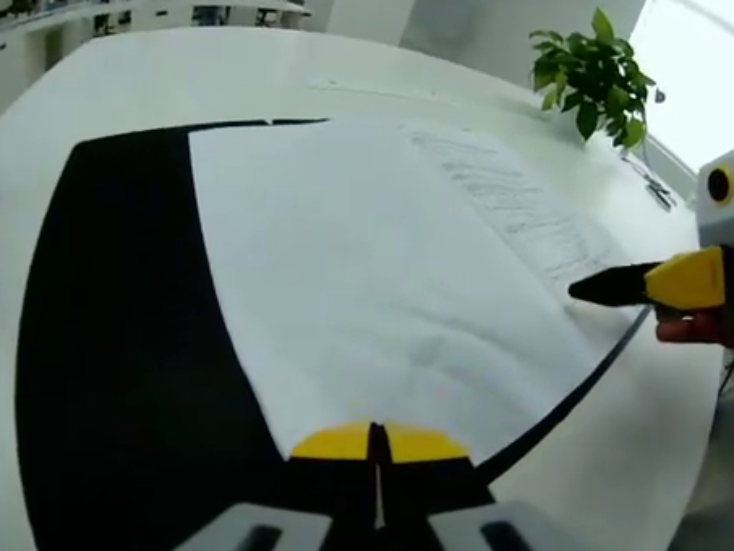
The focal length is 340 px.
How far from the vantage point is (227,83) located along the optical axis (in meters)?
0.345

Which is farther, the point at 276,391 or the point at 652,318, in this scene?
the point at 652,318

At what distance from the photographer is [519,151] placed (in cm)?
44.0

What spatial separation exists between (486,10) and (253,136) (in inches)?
125.85

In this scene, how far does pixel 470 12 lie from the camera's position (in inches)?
91.30

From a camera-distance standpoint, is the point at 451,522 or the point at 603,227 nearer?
the point at 451,522

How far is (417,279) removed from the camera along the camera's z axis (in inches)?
7.21

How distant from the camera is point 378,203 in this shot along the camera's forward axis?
8.86 inches

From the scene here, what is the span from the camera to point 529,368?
15.6cm

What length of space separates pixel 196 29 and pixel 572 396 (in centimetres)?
98.6

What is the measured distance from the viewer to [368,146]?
283 mm

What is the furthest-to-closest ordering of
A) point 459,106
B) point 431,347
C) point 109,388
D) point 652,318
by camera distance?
point 459,106
point 652,318
point 431,347
point 109,388

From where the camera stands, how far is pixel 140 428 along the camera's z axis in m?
0.097

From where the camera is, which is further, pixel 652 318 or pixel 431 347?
pixel 652 318

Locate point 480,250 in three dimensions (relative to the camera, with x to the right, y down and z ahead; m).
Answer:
(0.075, -0.016, 0.216)

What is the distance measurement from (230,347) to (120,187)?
0.476ft

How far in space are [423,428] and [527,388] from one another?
0.198 ft

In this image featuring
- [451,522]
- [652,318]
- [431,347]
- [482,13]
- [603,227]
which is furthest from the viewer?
[482,13]

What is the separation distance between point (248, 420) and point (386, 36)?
10.498 feet

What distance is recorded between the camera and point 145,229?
16.2 centimetres

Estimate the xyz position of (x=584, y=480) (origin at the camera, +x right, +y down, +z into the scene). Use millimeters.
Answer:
(109, 105, 124)

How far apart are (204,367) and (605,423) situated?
213 millimetres

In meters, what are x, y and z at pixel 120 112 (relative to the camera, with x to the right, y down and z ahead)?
(-0.249, -0.160, 0.247)
